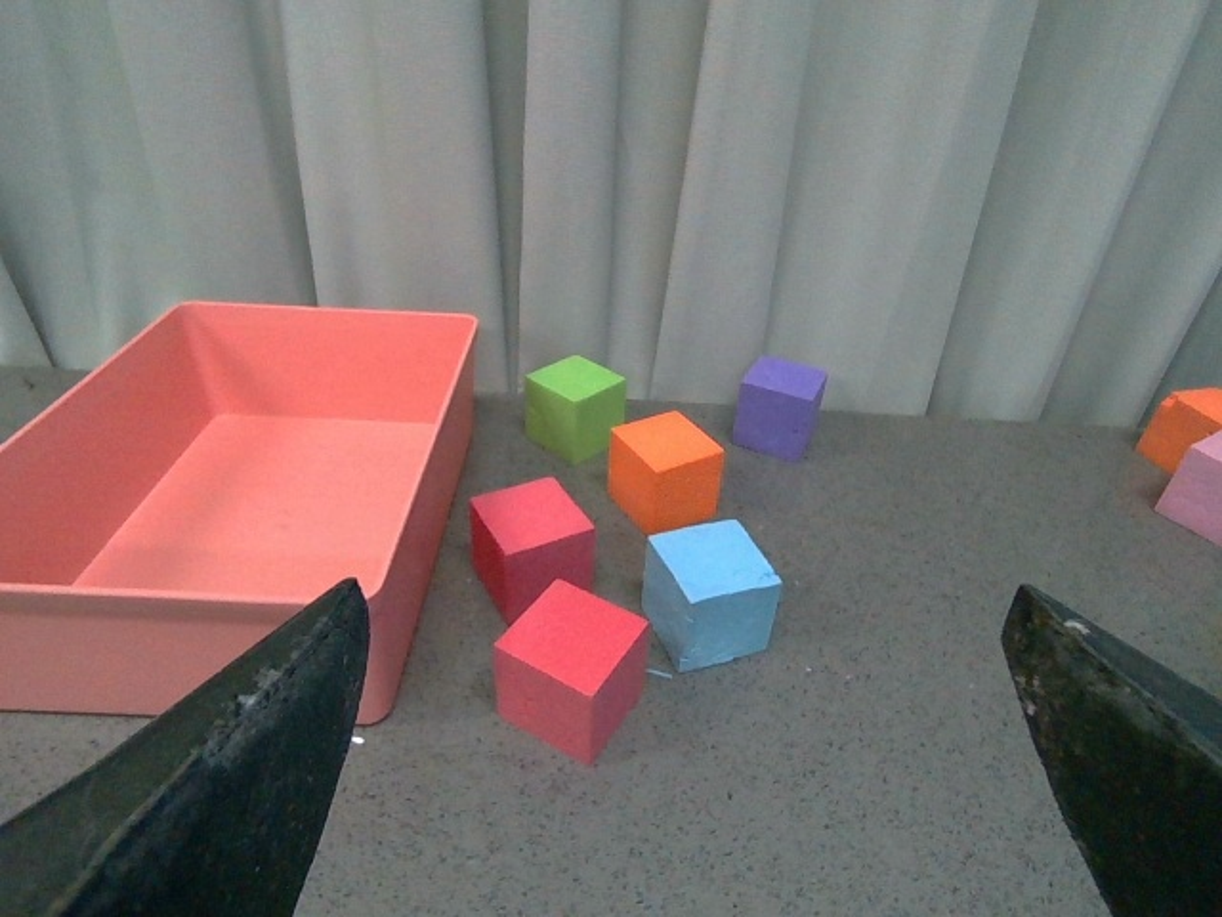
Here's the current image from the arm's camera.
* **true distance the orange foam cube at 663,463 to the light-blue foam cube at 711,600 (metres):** 0.134
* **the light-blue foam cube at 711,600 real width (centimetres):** 8.7
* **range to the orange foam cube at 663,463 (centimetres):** 53.1
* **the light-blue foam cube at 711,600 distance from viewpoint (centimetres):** 42.3
